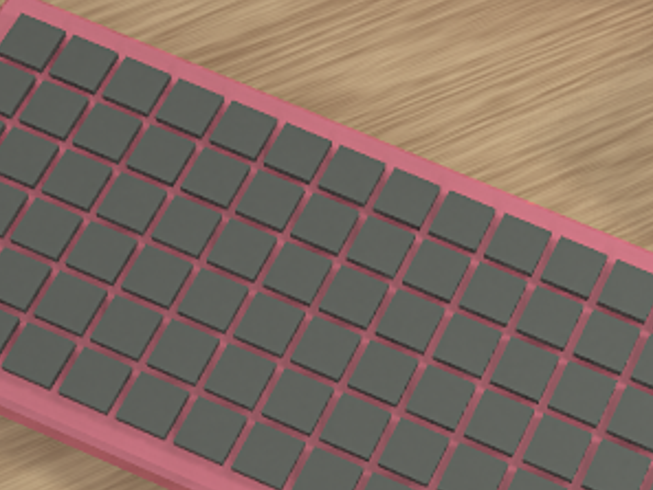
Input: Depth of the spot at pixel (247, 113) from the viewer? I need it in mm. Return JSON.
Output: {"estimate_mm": 631}
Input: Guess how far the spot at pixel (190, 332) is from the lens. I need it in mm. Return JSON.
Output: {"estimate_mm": 596}
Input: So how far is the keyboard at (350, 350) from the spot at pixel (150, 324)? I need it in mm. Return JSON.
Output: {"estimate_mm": 61}
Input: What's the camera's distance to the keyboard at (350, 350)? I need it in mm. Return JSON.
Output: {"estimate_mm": 592}
